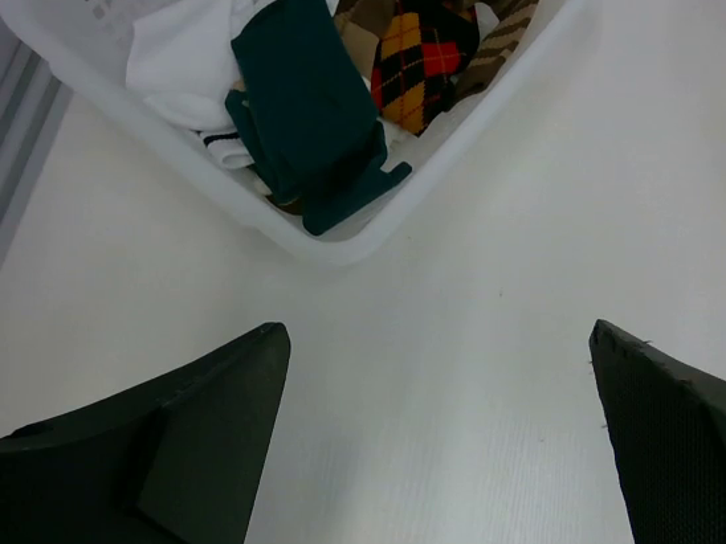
* **hand lateral shift for the white basket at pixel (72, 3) (cm):** left: 22.6
* **remaining fingertip advance to the white basket (cm):** 24.7
